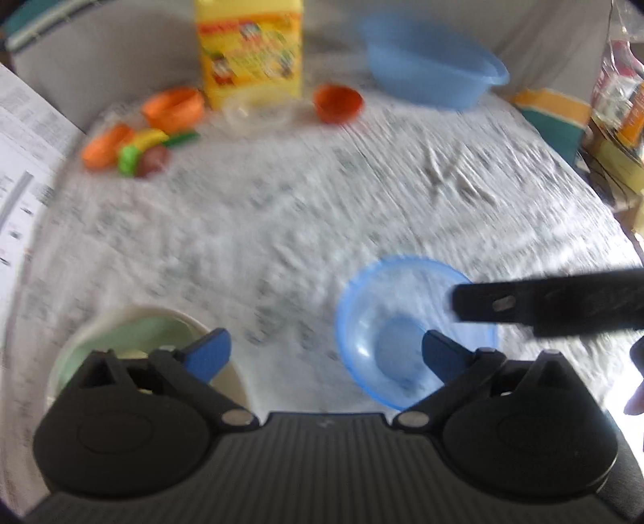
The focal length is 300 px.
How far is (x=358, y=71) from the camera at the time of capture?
1.550 ft

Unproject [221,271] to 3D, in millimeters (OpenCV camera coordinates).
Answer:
(-87, 12, 240)

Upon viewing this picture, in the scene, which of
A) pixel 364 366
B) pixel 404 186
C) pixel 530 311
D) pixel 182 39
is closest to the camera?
pixel 530 311

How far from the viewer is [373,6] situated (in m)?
0.431

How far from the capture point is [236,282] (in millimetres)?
235

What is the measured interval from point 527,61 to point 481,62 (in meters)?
0.198

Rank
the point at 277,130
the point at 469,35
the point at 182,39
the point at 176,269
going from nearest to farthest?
the point at 176,269
the point at 277,130
the point at 182,39
the point at 469,35

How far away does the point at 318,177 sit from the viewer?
1.022 feet

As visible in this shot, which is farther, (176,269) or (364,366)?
(176,269)

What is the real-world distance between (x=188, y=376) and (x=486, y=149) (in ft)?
1.462

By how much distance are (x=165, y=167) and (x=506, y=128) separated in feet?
1.769

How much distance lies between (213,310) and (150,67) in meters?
0.523

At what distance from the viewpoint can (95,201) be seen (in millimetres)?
291

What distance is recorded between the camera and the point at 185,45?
40.9 cm

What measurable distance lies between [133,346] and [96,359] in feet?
0.458

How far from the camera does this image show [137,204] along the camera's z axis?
11.25 inches

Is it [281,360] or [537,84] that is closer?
[281,360]

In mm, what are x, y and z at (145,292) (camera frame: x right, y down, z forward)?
(-155, 30, 225)

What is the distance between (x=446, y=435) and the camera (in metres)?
0.051

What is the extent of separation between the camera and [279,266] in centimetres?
24.5

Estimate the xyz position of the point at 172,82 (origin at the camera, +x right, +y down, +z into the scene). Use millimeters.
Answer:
(-300, -346, 460)

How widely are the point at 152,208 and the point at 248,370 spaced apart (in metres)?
0.206

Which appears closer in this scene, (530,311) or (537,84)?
(530,311)
